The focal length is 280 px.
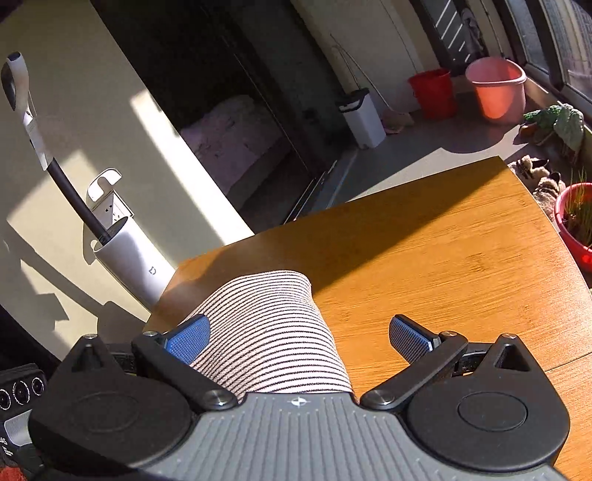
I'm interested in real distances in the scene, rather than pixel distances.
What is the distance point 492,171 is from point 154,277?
56.5 cm

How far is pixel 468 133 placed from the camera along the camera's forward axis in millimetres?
1275

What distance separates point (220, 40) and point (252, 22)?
0.817ft

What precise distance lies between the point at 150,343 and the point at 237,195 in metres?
1.819

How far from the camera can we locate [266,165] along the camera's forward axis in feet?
6.656

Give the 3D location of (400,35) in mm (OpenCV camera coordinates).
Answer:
(724, -1561, 1438)

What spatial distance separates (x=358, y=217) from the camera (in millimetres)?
330

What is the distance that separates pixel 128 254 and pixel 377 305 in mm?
431

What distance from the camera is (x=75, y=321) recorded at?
509 millimetres

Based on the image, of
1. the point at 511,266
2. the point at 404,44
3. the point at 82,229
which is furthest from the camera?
the point at 404,44

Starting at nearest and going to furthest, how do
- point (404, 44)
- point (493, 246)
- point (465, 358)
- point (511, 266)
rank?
point (465, 358) → point (511, 266) → point (493, 246) → point (404, 44)

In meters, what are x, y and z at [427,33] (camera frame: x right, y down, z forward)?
(0.920, -1.566, 1.356)

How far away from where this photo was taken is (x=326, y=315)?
0.813 ft

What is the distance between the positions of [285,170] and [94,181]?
1.687 meters

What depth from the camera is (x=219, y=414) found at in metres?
0.051

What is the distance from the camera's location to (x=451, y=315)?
17.9 cm

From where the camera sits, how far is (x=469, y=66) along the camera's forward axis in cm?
123.1

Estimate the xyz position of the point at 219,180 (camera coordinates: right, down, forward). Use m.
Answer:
(-0.515, -0.465, 1.698)

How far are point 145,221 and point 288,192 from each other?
1139 mm

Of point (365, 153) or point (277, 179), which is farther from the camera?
point (277, 179)

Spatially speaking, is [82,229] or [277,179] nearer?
[82,229]

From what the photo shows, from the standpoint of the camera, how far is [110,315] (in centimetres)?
59.1

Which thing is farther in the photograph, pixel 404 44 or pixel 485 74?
pixel 404 44
